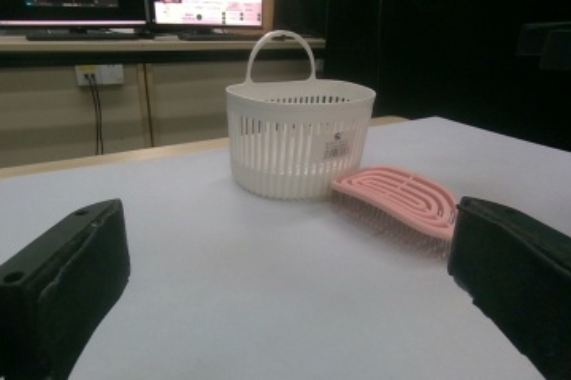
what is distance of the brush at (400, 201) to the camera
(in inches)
about 11.5 in

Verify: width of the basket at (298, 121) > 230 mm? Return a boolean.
false

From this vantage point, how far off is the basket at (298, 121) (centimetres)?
about 31.2 cm

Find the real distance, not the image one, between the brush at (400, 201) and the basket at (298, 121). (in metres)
about 0.113 m

